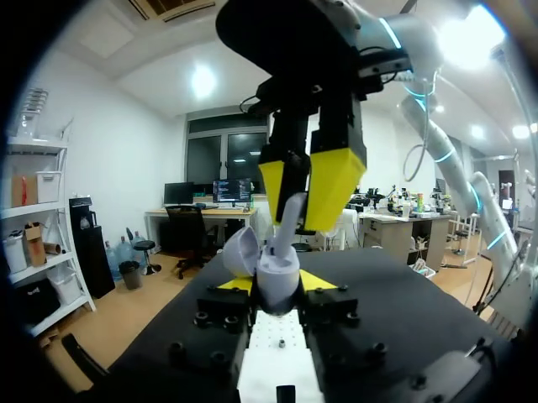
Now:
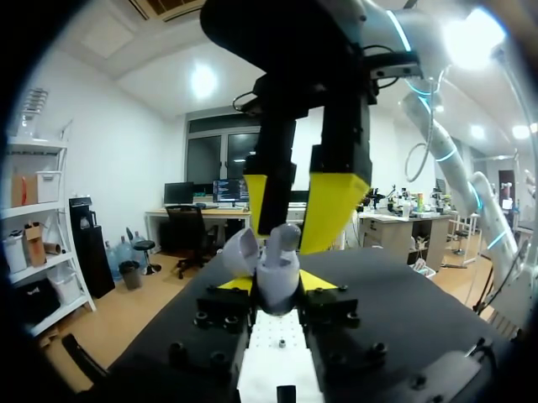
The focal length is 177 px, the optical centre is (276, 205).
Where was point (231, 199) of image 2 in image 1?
[231, 199]
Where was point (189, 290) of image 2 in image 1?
[189, 290]
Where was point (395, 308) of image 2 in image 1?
[395, 308]
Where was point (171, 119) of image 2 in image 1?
[171, 119]
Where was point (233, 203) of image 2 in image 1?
[233, 203]
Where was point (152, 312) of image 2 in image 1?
[152, 312]
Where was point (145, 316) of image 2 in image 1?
[145, 317]
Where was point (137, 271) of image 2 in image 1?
[137, 271]
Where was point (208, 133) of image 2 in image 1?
[208, 134]
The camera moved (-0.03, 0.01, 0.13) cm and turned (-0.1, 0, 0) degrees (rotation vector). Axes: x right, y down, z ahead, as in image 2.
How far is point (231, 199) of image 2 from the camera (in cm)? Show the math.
Same point in image 1: (231, 199)
Lens distortion: small
Without the rotation = (231, 199) rotated by (0.1, 0, 0) degrees = (231, 199)
Shift in x = 231 - 231 = 0 px, too small to triangulate
Depth ≈ 245.5 cm
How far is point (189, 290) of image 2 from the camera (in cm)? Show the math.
Same point in image 1: (189, 290)
Lens distortion: too large to triangulate
Depth ≈ 36.9 cm
